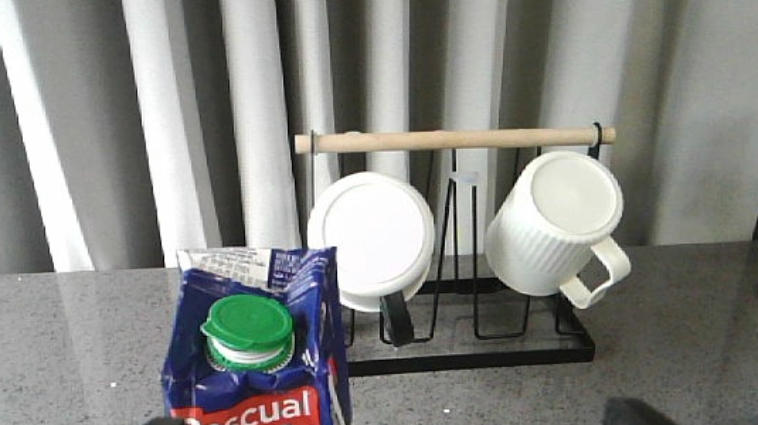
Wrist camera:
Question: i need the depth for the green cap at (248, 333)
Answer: Somewhere near 24.6 cm.

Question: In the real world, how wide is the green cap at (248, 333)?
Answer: roughly 3.2 cm

